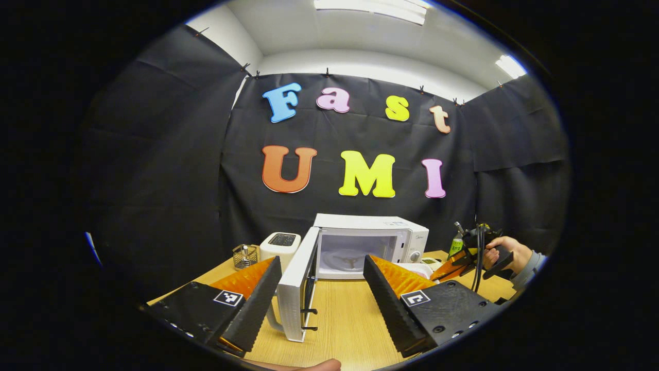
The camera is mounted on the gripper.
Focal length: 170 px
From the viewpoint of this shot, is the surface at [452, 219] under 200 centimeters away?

yes

